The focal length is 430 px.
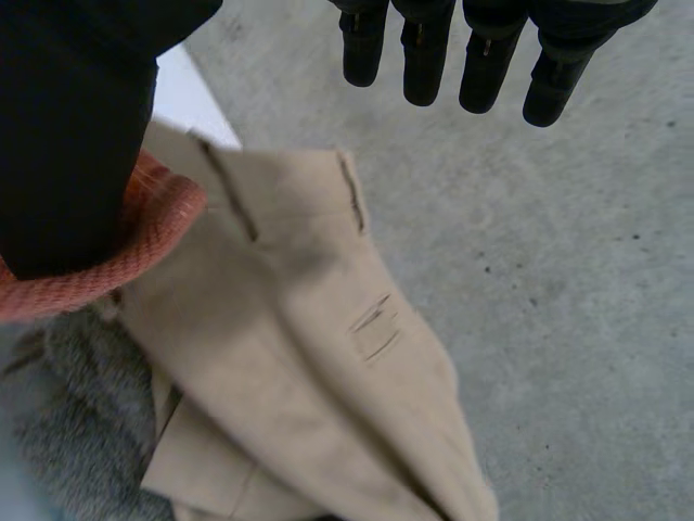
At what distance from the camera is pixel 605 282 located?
54.1 centimetres

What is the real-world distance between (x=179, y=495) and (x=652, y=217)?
58.0 cm

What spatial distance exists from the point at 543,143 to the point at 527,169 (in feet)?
0.115

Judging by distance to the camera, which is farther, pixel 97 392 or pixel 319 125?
pixel 319 125

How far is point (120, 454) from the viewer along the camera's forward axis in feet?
0.490

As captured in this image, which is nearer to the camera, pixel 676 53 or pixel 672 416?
pixel 676 53

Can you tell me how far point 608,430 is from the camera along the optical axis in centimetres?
59.0

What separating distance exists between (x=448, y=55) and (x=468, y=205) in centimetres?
18.3

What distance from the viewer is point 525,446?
2.039ft

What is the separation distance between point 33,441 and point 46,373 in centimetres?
2.4

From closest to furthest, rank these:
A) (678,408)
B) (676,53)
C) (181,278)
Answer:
(181,278) → (676,53) → (678,408)

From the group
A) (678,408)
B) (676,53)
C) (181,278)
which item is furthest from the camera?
(678,408)

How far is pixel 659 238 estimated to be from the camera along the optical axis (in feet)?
1.693

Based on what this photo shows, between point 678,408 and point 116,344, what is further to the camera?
point 678,408

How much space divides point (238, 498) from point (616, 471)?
2.181ft

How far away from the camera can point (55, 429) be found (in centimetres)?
14.9

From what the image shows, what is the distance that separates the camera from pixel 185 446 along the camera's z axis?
0.145 metres

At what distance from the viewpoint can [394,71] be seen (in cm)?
52.5

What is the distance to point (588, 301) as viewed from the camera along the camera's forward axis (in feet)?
1.809

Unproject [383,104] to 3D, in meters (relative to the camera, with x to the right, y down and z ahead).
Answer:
(0.050, -0.192, 0.538)

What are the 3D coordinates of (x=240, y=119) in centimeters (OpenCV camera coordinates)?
(-14.0, -18.5, 57.7)

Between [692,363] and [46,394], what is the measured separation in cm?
68.8

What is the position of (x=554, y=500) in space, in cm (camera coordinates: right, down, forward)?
(31.7, 36.6, 63.5)
